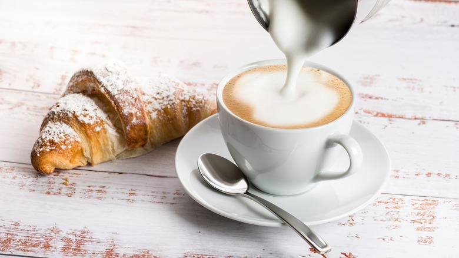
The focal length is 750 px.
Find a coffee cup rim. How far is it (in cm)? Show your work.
Pixel: (278, 62)
Opposite edges: (217, 87), (355, 95)
Size in the image = sqrt((355 - 217)^2 + (95 - 87)^2) = 138 px
True size: about 10.2 cm
Distance = focal length * true size / size in the image = 750 * 10.2 / 138 = 55.4 cm
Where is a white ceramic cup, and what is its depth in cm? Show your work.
Pixel: (288, 145)
Opposite edges: (221, 131), (361, 161)
Size in the image = sqrt((361 - 221)^2 + (161 - 131)^2) = 143 px
True size: about 9.6 cm
Distance = focal length * true size / size in the image = 750 * 9.6 / 143 = 50.3 cm
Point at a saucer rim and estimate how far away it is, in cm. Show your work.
Pixel: (276, 220)
Opposite edges: (179, 181), (382, 188)
Size in the image = sqrt((382 - 179)^2 + (188 - 181)^2) = 203 px
True size: about 13.4 cm
Distance = focal length * true size / size in the image = 750 * 13.4 / 203 = 49.5 cm
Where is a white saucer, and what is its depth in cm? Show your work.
Pixel: (297, 205)
Opposite edges: (177, 175), (382, 187)
Size in the image = sqrt((382 - 177)^2 + (187 - 175)^2) = 205 px
True size: about 14.2 cm
Distance = focal length * true size / size in the image = 750 * 14.2 / 205 = 52.0 cm
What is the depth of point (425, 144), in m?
0.606
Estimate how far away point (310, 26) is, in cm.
52.6
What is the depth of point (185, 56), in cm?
74.8
